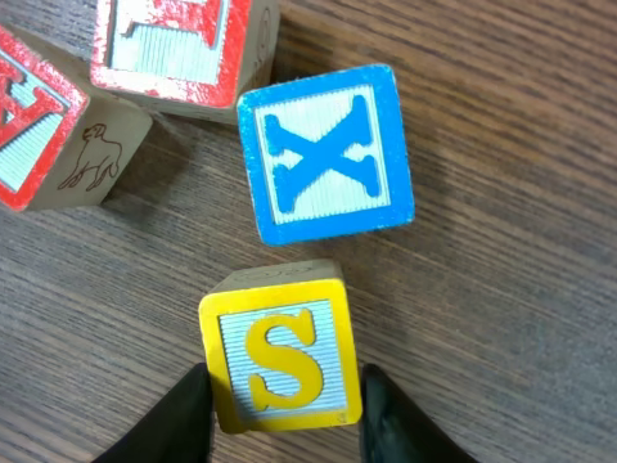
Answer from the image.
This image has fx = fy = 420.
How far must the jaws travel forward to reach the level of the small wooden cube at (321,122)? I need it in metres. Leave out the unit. 0.007
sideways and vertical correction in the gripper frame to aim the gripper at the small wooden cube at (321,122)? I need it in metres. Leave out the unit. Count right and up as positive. [0.006, 0.057]
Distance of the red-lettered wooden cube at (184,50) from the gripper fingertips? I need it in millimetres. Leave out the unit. 73
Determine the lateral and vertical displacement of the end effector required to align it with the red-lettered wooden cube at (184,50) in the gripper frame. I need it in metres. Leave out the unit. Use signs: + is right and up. [-0.019, 0.069]
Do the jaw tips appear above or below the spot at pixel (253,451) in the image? above
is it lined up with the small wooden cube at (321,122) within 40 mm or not no
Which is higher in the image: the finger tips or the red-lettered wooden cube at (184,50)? the red-lettered wooden cube at (184,50)
